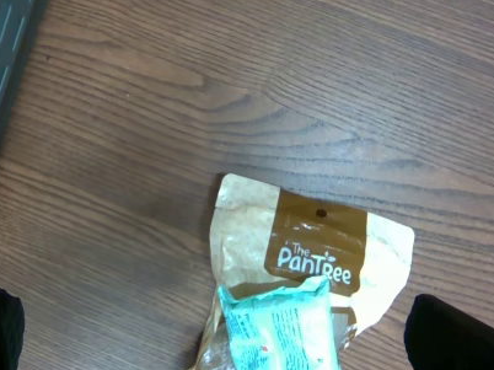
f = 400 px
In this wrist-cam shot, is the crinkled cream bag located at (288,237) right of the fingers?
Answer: yes
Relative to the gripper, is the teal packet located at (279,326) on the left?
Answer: no
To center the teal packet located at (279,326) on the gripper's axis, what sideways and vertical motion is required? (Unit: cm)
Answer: To center the teal packet located at (279,326) on the tool axis, the gripper moves 4.7 cm right and 13.7 cm down.
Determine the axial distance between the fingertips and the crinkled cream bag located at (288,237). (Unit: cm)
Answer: About 16.3 cm, forward only.
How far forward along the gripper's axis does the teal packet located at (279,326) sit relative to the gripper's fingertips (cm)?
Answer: Approximately 12.2 cm.
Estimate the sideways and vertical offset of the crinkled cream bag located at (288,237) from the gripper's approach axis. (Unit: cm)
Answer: It's 5.6 cm right and 9.4 cm down in the gripper's frame.
